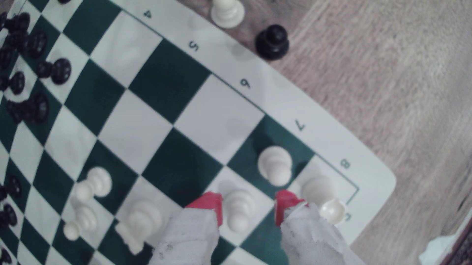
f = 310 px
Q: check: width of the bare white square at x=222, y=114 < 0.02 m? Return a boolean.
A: false
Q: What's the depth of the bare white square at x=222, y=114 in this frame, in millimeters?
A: about 167 mm
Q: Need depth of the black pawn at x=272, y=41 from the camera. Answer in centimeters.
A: about 13.7 cm
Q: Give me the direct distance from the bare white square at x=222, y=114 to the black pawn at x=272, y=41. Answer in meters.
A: about 0.051 m
